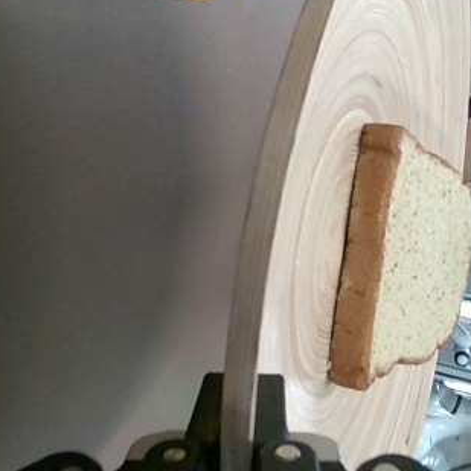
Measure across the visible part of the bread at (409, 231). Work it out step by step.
Physical span ≈ 9.2 cm
Edges: (389, 372), (422, 149)
Apparent span = √((422 − 389)² + (372 − 149)²) = 225 px
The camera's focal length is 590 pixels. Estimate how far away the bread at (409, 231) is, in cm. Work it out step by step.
Depth = focal length × physical span / apparent span = 590 × 9.2 / 225 = 24.1 cm
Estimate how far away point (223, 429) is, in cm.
12.8
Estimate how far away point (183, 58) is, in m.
0.40
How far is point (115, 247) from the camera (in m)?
0.35
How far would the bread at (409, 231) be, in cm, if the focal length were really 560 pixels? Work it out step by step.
Depth = focal length × physical span / apparent span = 560 × 9.2 / 225 = 22.9 cm
